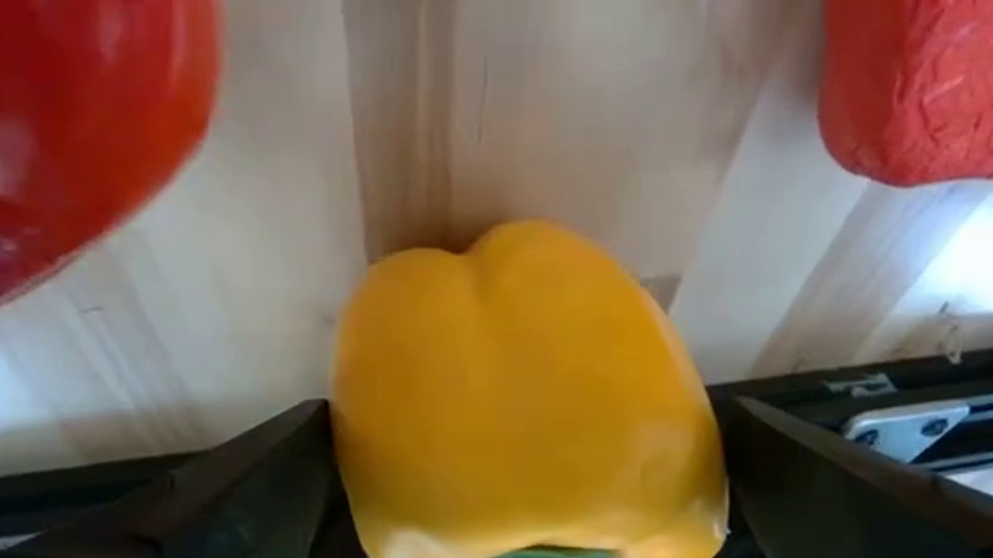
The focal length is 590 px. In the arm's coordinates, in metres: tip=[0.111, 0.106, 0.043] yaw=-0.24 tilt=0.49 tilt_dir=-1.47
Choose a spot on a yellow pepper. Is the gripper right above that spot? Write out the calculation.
Yellow pepper: pixel (526, 414)
Where the gripper would land: (533, 428)
Error right in the image ≈ -0.006 m
Error up in the image ≈ 0.024 m
Image right, in the arm's axes = (cos(yaw), sin(yaw)) = (cos(-0.24), sin(-0.24)) = (0.971, -0.238)
Image up, in the arm's axes = (-sin(yaw), cos(yaw)) = (0.238, 0.971)
Move = error right × image right + error up × image up = -0.006 × (0.971, -0.238) + 0.024 × (0.238, 0.971) = (0.000, 0.025) m
New position = tip + move = (0.111, 0.106) + (0.000, 0.025) = (0.111, 0.131) m
Distance to move = √(0.000² + 0.025²) = 0.025 m
Lined up (within 0.02 m)? 0.025 ≥ 0.02, so no
